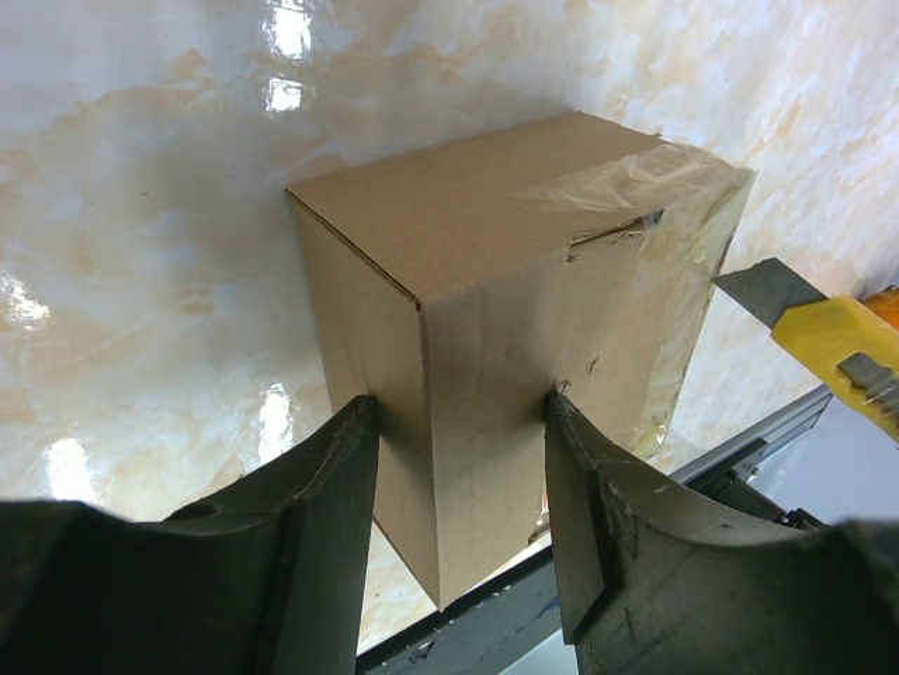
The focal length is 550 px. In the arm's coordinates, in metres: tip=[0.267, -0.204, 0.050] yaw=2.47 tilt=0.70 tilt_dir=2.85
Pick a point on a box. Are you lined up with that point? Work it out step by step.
Box: at (492, 270)
Where the gripper would land, going straight down: (460, 409)
Error right in the image ~ -0.007 m (as if seen from straight overhead; perspective puts the point's pixel right of the landing spot)
Error up in the image ~ 0.053 m
Image right, in the arm's axes = (cos(yaw), sin(yaw)) = (cos(2.47), sin(2.47)) = (-0.783, 0.622)
Image up, in the arm's axes = (-sin(yaw), cos(yaw)) = (-0.622, -0.783)
Move = error right * image right + error up * image up = -0.007 * (-0.783, 0.622) + 0.053 * (-0.622, -0.783) = (-0.027, -0.046) m
New position = tip + move = (0.267, -0.204) + (-0.027, -0.046) = (0.240, -0.250) m
Length of the move = sqrt((-0.027)**2 + (-0.046)**2) = 0.053 m
Lined up (within 0.02 m)? 0.053 >= 0.02, so no
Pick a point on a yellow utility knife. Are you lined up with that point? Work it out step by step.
Yellow utility knife: at (835, 336)
Where the gripper would land, going straight down: (460, 409)
Error right in the image ~ 0.080 m
Error up in the image ~ 0.020 m
Image right, in the arm's axes = (cos(yaw), sin(yaw)) = (cos(2.47), sin(2.47)) = (-0.783, 0.622)
Image up, in the arm's axes = (-sin(yaw), cos(yaw)) = (-0.622, -0.783)
Move = error right * image right + error up * image up = 0.080 * (-0.783, 0.622) + 0.020 * (-0.622, -0.783) = (-0.075, 0.034) m
New position = tip + move = (0.267, -0.204) + (-0.075, 0.034) = (0.192, -0.170) m
Length of the move = sqrt((-0.075)**2 + 0.034**2) = 0.082 m
Lined up (within 0.02 m)? 0.082 >= 0.02, so no
